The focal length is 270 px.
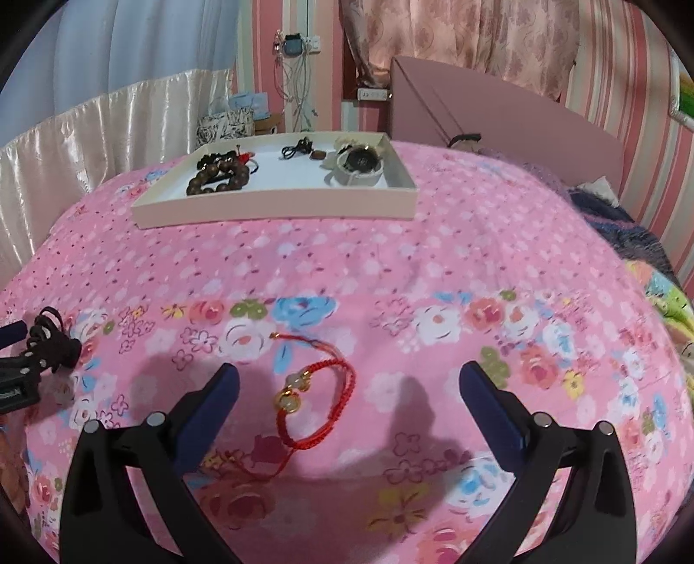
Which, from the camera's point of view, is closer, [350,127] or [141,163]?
[141,163]

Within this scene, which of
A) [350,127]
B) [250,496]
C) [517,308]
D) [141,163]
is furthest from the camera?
[350,127]

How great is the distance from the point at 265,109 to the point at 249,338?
1322 millimetres

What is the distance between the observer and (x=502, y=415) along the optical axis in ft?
0.226

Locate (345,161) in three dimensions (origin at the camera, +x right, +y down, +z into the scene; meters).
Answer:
(-0.004, -0.156, 0.313)

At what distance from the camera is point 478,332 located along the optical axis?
6.50 inches

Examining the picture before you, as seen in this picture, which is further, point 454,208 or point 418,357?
point 454,208

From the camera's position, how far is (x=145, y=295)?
18.0 centimetres

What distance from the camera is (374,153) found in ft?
1.051

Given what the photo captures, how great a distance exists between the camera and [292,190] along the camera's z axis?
23.8 centimetres

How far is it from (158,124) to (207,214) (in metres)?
0.678

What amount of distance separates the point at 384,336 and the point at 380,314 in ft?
0.057

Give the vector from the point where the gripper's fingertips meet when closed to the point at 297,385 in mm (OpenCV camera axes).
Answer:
(-29, 19, 9)

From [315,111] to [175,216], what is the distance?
119.0 centimetres

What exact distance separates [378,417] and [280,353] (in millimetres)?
68

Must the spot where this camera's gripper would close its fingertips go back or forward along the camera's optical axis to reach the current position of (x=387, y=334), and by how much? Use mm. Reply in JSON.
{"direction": "forward", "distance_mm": 35}

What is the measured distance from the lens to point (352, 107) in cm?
113.3

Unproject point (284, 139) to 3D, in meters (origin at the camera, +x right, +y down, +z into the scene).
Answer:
(-0.110, -0.252, 0.405)

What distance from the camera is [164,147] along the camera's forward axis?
626 mm

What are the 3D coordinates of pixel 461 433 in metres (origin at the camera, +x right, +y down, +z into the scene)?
(0.060, 0.079, 0.117)

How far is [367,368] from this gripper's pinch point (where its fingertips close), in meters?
0.023

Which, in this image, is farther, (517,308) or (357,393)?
(517,308)

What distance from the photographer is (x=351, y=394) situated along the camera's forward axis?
134 millimetres

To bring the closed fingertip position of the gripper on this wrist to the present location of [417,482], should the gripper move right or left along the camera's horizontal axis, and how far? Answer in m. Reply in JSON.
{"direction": "right", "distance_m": 0.032}

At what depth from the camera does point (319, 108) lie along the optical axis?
3.693 ft

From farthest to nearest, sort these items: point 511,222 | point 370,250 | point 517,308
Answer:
1. point 511,222
2. point 370,250
3. point 517,308

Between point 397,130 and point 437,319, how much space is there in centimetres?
120.1
